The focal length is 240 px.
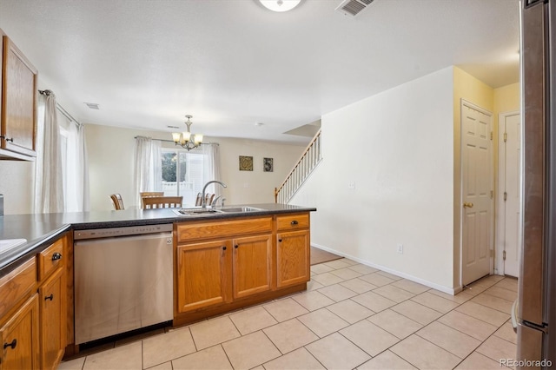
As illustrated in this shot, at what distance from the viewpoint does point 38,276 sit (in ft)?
3.96

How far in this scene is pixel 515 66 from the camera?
2.55 meters

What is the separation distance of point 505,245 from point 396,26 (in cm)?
304

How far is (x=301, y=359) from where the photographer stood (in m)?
1.63

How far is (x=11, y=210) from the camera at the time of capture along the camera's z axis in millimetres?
2385

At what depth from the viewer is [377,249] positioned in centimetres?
338

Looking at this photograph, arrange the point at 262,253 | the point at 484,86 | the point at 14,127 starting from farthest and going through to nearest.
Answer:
the point at 484,86 → the point at 262,253 → the point at 14,127

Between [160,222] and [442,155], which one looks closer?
[160,222]

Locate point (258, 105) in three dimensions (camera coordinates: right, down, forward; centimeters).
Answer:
(-31, -128, 393)

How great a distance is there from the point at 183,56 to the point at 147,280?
2.08 meters

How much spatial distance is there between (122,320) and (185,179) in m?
4.74

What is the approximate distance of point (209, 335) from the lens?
1.89m

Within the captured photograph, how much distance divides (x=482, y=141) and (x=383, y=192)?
1.29m

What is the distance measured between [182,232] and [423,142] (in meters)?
2.76

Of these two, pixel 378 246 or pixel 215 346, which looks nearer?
pixel 215 346

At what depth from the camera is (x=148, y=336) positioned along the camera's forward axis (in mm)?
1874

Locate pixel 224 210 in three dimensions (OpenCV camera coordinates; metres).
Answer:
(-0.55, 0.26, 2.53)

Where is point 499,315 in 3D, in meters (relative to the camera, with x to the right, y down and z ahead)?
(1.96, 1.16, 2.17)

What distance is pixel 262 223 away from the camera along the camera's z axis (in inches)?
93.7

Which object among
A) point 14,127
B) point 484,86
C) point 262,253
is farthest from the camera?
point 484,86

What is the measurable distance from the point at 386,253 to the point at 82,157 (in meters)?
5.36

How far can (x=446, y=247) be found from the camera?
265cm

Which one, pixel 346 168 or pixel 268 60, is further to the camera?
pixel 346 168
